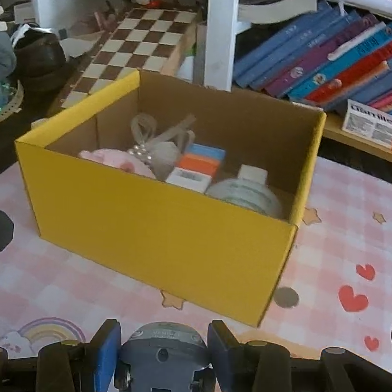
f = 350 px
In terms of distance from the camera, by what margin does the surface at (69,72) exceed the surface at (89,126)?
Roughly 7.0 inches.

Give the depth of the small grey-blue toy car near (162,371) relative to the camera.
About 4.0 inches from the camera.

Quick one: depth of the surface at (186,171)?
About 14.3 inches from the camera.

Report the depth value at the surface at (103,38).
Looks like 22.1 inches.

Are the camera and the surface at (372,199) separated by more than 13 inches?
yes

How far away from the viewer does the surface at (182,62) sit?
Its depth is about 22.4 inches.

